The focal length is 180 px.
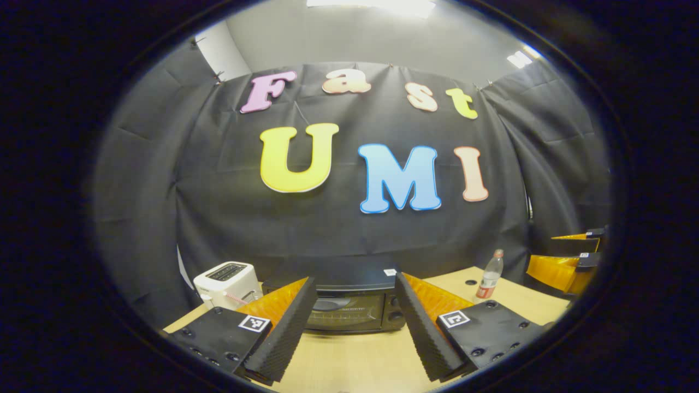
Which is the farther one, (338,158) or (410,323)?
(338,158)

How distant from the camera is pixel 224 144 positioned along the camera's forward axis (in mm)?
658

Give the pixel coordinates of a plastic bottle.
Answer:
(489, 275)

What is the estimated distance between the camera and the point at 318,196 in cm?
67.2

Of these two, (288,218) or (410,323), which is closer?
(410,323)

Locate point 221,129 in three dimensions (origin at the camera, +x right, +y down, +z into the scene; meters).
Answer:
(-0.678, -0.425, 0.666)

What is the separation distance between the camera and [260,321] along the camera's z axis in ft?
0.199

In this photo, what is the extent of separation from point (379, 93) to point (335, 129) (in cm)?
36.6

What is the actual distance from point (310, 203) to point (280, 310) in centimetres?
59.9

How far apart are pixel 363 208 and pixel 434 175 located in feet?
1.192

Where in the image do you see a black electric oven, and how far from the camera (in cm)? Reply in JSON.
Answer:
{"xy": [349, 305], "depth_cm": 32.0}

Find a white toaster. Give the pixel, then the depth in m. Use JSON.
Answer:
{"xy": [226, 283], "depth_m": 0.338}

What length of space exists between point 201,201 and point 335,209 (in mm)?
656

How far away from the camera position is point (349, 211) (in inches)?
26.63

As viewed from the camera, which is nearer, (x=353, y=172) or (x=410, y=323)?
(x=410, y=323)

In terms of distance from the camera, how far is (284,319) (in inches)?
2.86

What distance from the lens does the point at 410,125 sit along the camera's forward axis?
2.384ft

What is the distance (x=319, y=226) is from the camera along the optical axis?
665mm

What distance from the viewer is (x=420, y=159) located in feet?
2.329

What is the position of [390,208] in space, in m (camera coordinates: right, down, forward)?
(0.162, 0.038, 0.685)
